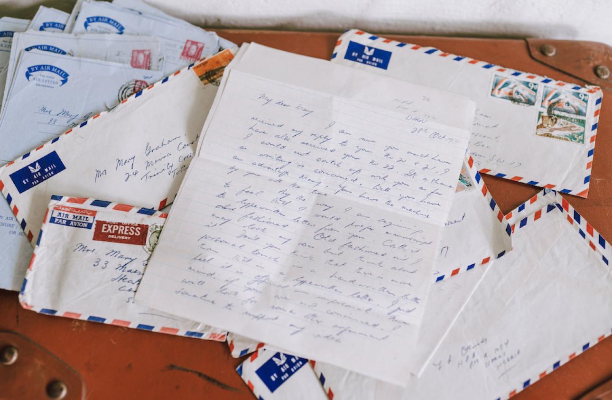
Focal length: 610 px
**Question:** What's the overall length of the postage stamp located at <561, 127> in cm? Return JSON.
**Answer:** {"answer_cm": 3.8}

**Question:** How long is the red express delivery sticker located at <120, 233>, as best you can tell in cm? Return JSON.
**Answer:** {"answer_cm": 3.9}

**Question:** what is distance between the postage stamp located at <561, 127> and the red express delivery sticker located at <120, 233>
(Unit: cm) Return JSON.
**Answer:** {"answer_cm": 35.3}

